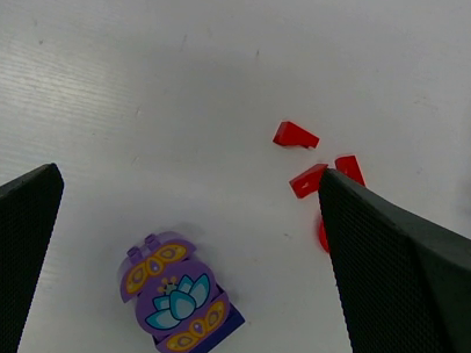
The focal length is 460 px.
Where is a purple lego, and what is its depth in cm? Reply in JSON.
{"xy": [188, 315], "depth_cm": 32.8}
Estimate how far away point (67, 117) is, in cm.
34.7
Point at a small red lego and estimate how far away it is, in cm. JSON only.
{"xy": [291, 135], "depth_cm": 37.6}
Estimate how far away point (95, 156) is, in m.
0.350
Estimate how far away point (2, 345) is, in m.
0.110
